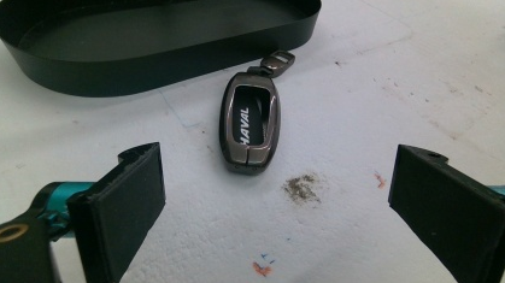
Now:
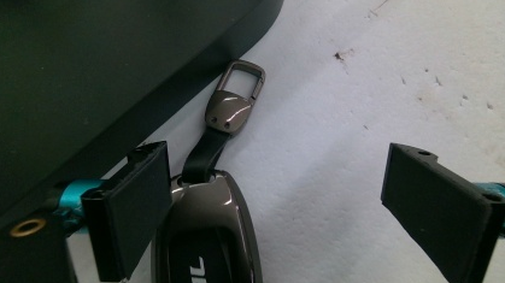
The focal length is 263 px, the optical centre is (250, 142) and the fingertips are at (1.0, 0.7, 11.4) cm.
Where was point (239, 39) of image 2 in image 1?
[283, 37]
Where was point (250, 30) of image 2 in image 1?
[289, 36]
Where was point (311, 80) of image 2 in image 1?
[319, 68]
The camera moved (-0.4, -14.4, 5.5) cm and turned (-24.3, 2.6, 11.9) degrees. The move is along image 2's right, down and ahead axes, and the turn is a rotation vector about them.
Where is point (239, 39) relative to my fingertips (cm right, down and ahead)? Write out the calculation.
Match in image 1: (283, 37)
Lens distortion: small
With the camera's turn undone = (283, 37) rotated by (24.3, -2.6, -11.9) degrees = (236, -135)
Parallax in y = -135 - 39 = -174 px
Pixels from centre = -135 - 142 = -277 px
Depth = (focal length · move down - pixels from centre · move ahead) / parallax = (263 · (-14.4) - (-277) · 5.5) / (-174) = (-3787.2 - (-1523.5)) / (-174) = -2263.7 / (-174) = 13.0 cm
Right of the camera = (x - centre x) · depth / focal length = (239 - 250) · 13.0 / 263 = -0.5 cm
Down from the camera = (y - centre y) · depth / focal length = (39 - 142) · 13.0 / 263 = -5.1 cm
Offset = (right, down, depth) - fingertips = (-0.5, -5.1, 13.0) - (1.0, 0.7, 11.4) = (-1.5, -5.8, 1.6) cm
If I closed now, would that point be between the fingertips? no
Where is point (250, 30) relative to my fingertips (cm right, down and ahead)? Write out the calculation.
Match in image 1: (289, 36)
Lens distortion: small
With the camera's turn undone = (289, 36) rotated by (24.3, -2.6, -11.9) degrees = (243, -138)
Parallax in y = -138 - 30 = -168 px
Pixels from centre = -138 - 142 = -280 px
Depth = (focal length · move down - pixels from centre · move ahead) / parallax = (263 · (-14.4) - (-280) · 5.5) / (-168) = (-3787.2 - (-1540)) / (-168) = -2247.2 / (-168) = 13.4 cm
Right of the camera = (x - centre x) · depth / focal length = (250 - 250) · 13.4 / 263 = 0.0 cm
Down from the camera = (y - centre y) · depth / focal length = (30 - 142) · 13.4 / 263 = -5.7 cm
Offset = (right, down, depth) - fingertips = (0.0, -5.7, 13.4) - (1.0, 0.7, 11.4) = (-1.0, -6.4, 2.0) cm
If I closed now, would that point be between the fingertips? no
